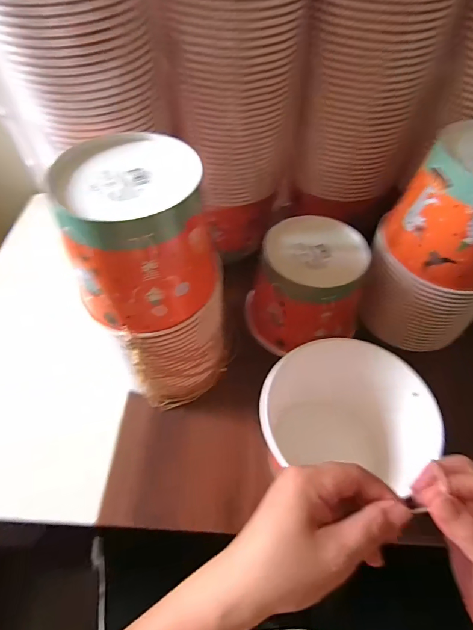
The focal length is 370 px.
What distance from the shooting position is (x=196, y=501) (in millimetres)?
442

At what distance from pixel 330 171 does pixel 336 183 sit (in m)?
0.020

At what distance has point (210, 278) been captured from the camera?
1.366 ft

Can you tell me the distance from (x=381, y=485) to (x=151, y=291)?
24.0 centimetres

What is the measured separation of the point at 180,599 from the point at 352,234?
0.428 meters

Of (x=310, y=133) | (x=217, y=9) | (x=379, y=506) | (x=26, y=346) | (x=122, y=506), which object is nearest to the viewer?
(x=379, y=506)

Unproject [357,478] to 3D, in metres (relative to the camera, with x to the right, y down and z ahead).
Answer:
(0.080, 0.108, 0.248)

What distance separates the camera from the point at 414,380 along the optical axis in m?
0.383

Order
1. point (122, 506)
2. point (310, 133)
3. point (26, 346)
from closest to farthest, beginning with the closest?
point (122, 506) < point (310, 133) < point (26, 346)

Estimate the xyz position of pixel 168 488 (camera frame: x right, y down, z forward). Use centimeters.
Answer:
(-8.1, 20.5, 44.4)

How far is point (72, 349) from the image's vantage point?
74.8 cm

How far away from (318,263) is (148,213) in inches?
9.58

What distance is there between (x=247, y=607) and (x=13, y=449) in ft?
1.848

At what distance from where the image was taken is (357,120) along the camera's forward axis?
1.527 ft

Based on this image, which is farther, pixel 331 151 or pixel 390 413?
pixel 331 151

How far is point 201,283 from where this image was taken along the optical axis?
397mm

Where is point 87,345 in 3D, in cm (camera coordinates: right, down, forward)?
(-30.8, 6.2, 77.2)

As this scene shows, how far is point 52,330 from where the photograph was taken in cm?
71.5

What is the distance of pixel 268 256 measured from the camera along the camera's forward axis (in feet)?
1.549

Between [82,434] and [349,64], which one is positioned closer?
[349,64]

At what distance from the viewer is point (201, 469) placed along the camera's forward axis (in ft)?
1.531

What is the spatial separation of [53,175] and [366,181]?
0.402m

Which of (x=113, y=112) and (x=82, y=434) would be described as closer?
(x=113, y=112)
